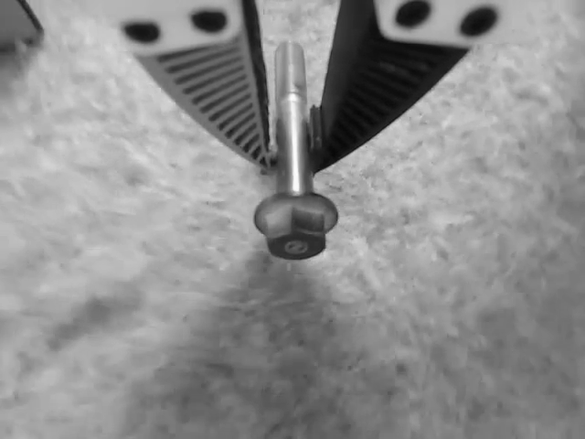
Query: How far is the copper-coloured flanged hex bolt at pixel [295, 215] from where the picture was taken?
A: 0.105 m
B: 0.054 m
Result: A
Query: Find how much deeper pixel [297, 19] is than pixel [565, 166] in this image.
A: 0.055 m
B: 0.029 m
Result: B
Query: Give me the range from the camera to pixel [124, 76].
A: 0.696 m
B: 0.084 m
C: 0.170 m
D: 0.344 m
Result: C
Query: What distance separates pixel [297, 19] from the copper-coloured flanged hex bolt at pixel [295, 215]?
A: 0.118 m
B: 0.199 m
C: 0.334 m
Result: A
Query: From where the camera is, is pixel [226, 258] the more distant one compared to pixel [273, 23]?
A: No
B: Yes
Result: A
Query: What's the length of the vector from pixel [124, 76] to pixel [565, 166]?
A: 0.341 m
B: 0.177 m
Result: B
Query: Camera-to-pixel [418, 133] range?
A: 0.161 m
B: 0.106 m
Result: A
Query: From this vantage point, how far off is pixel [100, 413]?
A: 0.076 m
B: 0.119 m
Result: B
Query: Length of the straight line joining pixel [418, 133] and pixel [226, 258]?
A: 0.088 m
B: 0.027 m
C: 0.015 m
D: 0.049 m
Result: A
